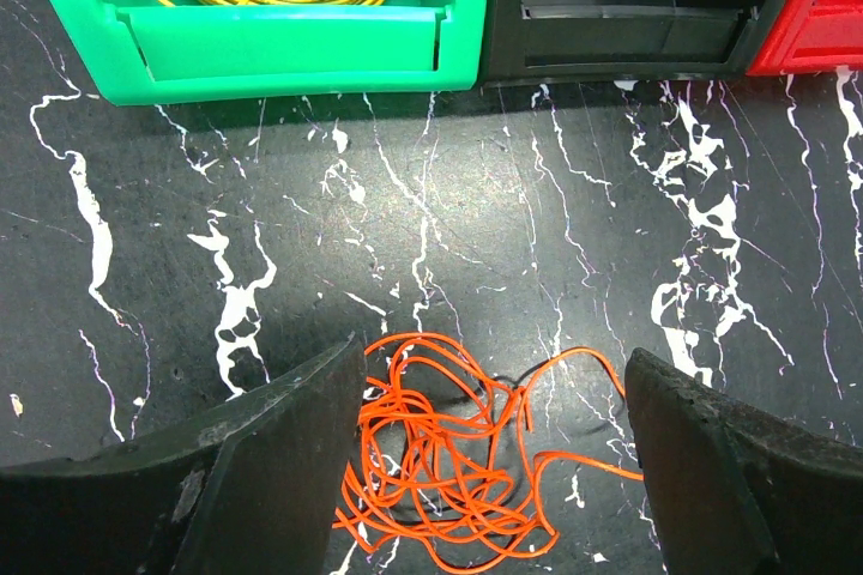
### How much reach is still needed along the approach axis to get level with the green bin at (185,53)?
71 mm

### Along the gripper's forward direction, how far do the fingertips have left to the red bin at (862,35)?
149 mm

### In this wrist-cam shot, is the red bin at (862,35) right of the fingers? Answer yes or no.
Yes

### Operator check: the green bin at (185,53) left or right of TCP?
Left

